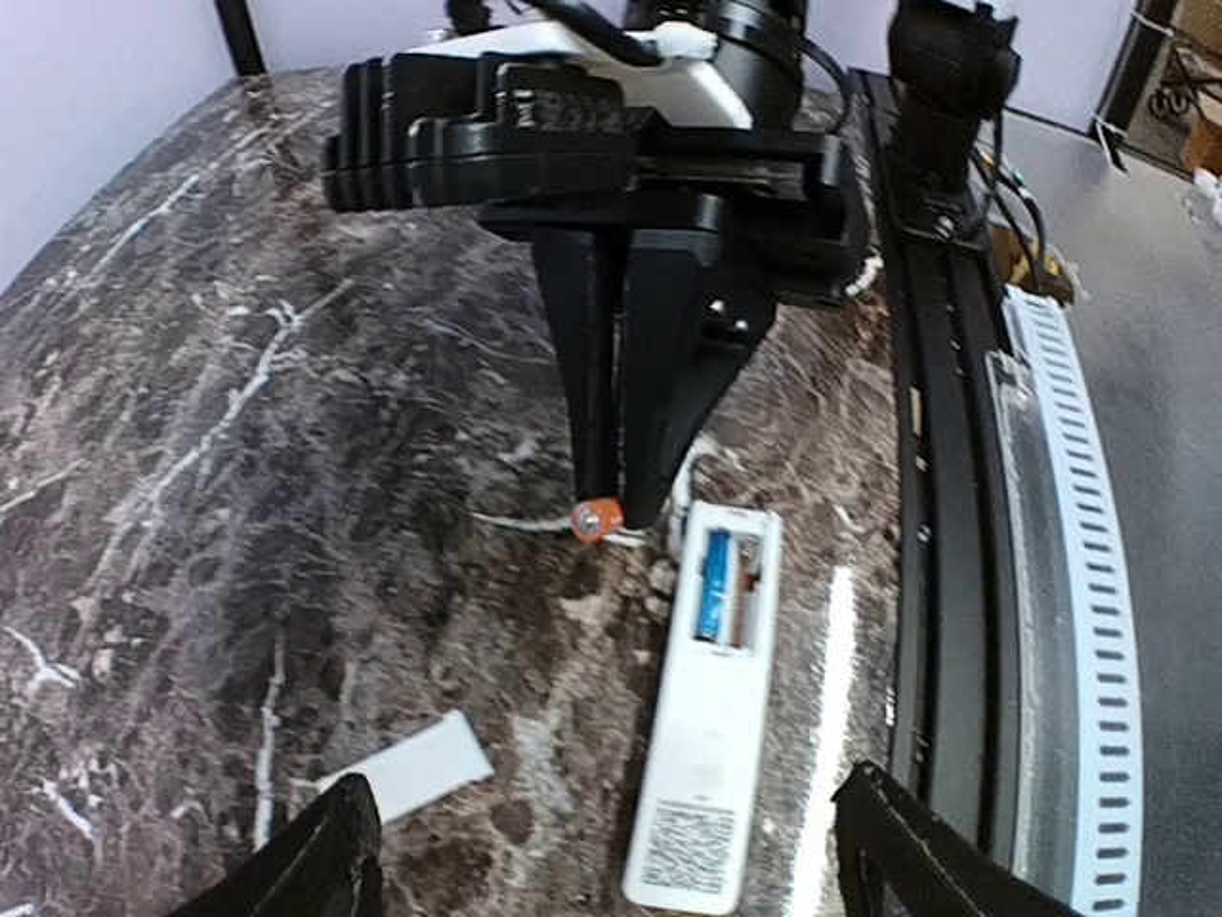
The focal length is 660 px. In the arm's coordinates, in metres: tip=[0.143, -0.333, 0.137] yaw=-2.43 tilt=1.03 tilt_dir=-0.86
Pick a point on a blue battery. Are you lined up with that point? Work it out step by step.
Blue battery: pixel (718, 539)
Spot straight below the gripper: (610, 837)
Offset right in the image ≈ 0.043 m
Offset up in the image ≈ 0.105 m
Image right, in the arm's axes = (cos(yaw), sin(yaw)) = (cos(-2.43), sin(-2.43)) = (-0.757, -0.653)
Image up, in the arm's axes = (-sin(yaw), cos(yaw)) = (0.653, -0.757)
Move = offset right · image right + offset up · image up = 0.043 · (-0.757, -0.653) + 0.105 · (0.653, -0.757) = (0.036, -0.108) m
Target = tip + move = (0.143, -0.333) + (0.036, -0.108) = (0.179, -0.441) m
Length of the move = √(0.036² + (-0.108)²) = 0.114 m
Lined up (within 0.02 m)? 0.114 ≥ 0.02, so no
